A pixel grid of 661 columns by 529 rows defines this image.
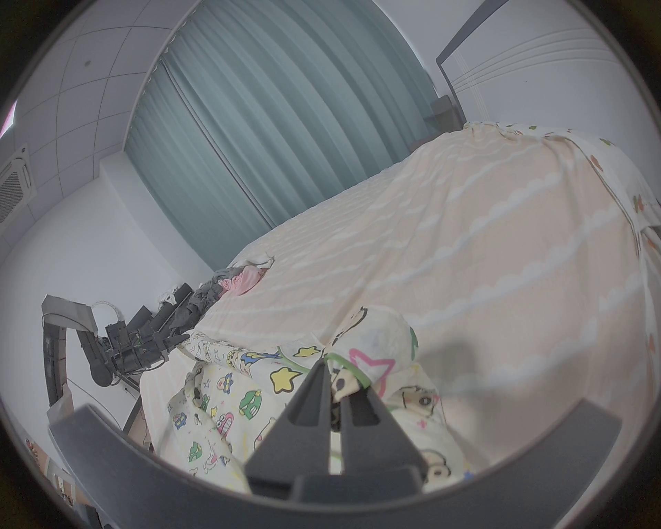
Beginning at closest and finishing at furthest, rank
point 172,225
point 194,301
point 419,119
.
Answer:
point 194,301 < point 419,119 < point 172,225

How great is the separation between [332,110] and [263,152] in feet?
2.124

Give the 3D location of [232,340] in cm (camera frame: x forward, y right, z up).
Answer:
(39.5, -24.5, -19.0)

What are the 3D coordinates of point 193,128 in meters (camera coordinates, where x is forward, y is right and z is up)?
(1.180, -1.315, 1.317)

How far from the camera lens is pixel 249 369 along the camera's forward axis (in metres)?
0.195

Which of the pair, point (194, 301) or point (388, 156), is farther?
point (388, 156)

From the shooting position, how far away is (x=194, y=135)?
1226 mm

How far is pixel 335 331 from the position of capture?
24.8cm

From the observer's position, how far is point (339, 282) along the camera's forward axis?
0.339 meters

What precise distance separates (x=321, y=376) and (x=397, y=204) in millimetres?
431

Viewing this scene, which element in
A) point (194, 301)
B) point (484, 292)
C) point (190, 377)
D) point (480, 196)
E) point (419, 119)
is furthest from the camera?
point (419, 119)

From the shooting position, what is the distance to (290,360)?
197 millimetres

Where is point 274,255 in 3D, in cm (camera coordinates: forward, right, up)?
(80.7, -25.9, 4.5)

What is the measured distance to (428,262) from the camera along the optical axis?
219mm

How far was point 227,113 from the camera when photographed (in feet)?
3.594

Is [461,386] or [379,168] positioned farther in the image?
[379,168]

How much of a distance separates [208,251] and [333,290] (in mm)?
2570

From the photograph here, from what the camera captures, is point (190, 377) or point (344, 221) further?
point (344, 221)

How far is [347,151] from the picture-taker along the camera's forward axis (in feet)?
3.853

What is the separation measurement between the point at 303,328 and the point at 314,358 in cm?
9.3

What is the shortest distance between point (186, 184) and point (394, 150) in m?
2.176

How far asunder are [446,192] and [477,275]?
6.37 inches

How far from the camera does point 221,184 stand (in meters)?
1.531
